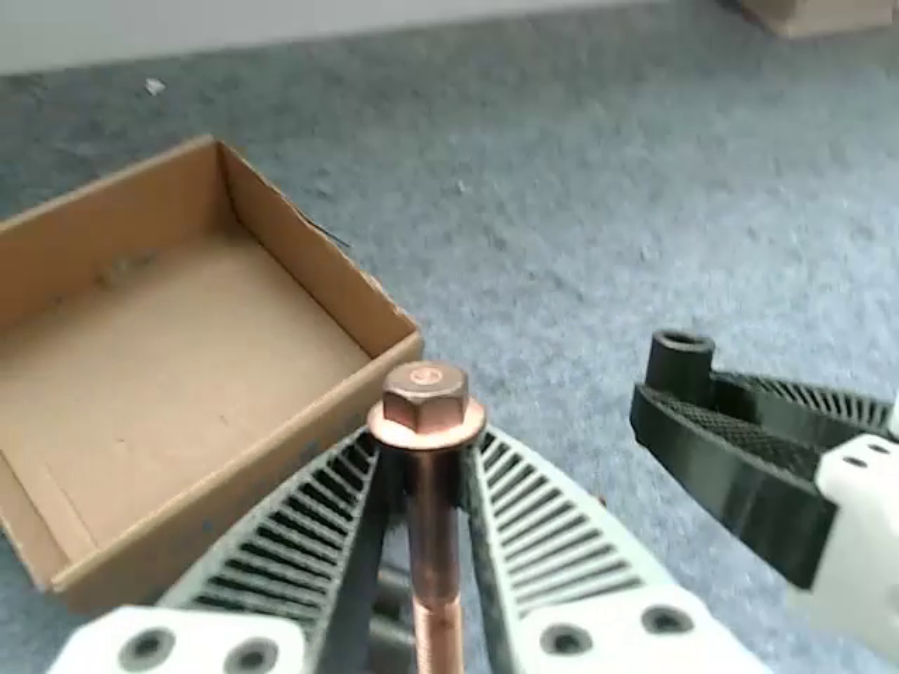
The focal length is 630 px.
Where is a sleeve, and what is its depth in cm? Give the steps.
Pixel: (681, 357)
Edge pixels: (647, 360), (711, 372)
Size in pixels = √((711 − 647)² + (372 − 360)²) = 65 px
Real size ≈ 1.9 cm
Depth = focal length × real size / size in pixels = 630 × 1.9 / 65 = 18.4 cm
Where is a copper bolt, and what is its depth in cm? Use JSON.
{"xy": [427, 420], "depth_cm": 11.7}
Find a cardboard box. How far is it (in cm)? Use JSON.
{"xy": [170, 365], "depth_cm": 29.4}
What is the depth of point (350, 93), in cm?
42.3
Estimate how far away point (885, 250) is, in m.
0.402
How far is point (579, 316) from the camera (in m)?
0.342
